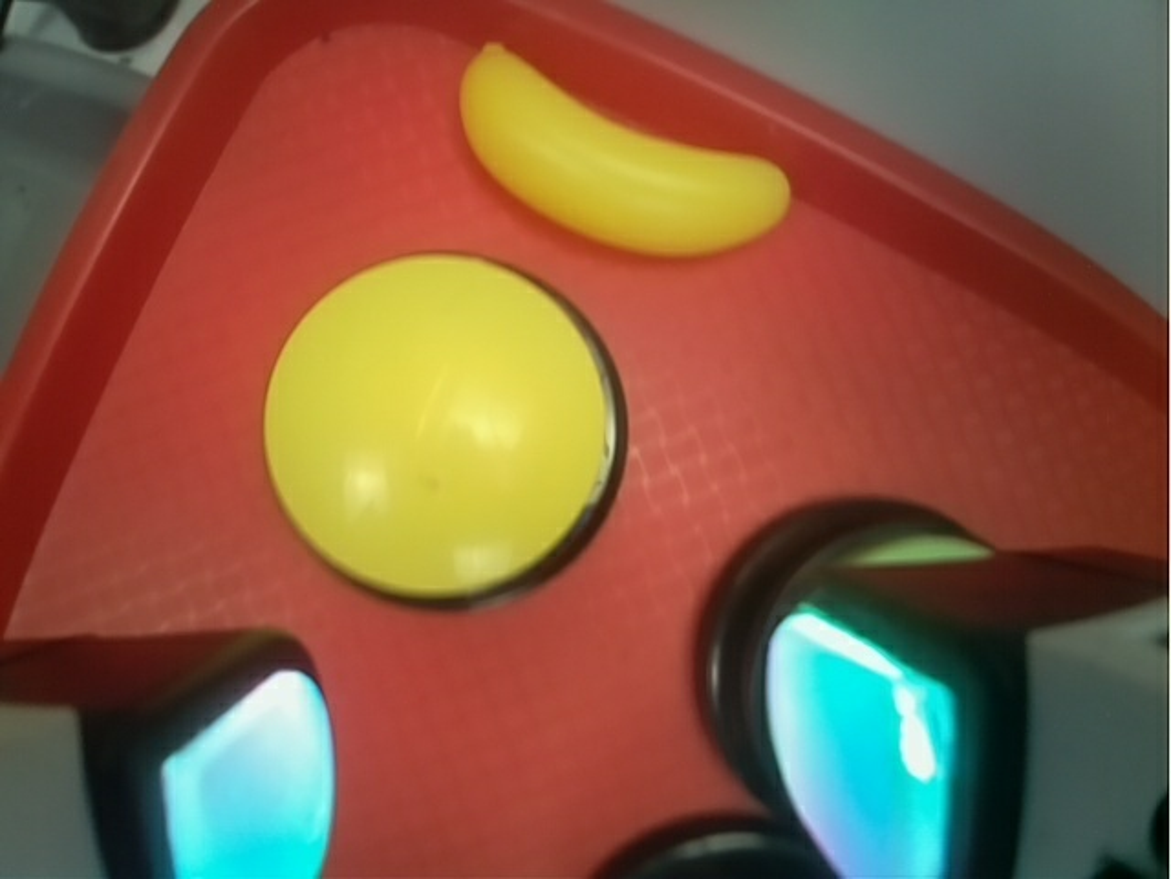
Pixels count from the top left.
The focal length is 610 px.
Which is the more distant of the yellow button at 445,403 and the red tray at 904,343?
The red tray.

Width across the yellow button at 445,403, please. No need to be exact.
7 cm.

